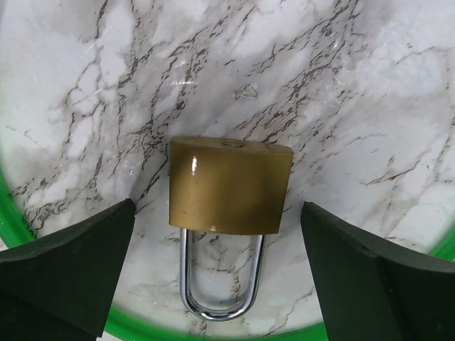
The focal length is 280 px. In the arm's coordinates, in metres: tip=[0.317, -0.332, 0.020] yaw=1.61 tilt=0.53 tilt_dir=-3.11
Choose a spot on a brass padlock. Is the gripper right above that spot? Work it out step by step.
Brass padlock: pixel (228, 184)
Spot straight below the gripper: (217, 208)
Error right in the image ~ 0.006 m
Error up in the image ~ 0.021 m
Image right, in the arm's axes = (cos(yaw), sin(yaw)) = (cos(1.61), sin(1.61)) = (-0.039, 0.999)
Image up, in the arm's axes = (-sin(yaw), cos(yaw)) = (-0.999, -0.039)
Move = error right * image right + error up * image up = 0.006 * (-0.039, 0.999) + 0.021 * (-0.999, -0.039) = (-0.021, 0.005) m
New position = tip + move = (0.317, -0.332) + (-0.021, 0.005) = (0.296, -0.327) m
Distance to move = sqrt((-0.021)**2 + 0.005**2) = 0.022 m
Lined up (within 0.02 m)? 0.022 >= 0.02, so no
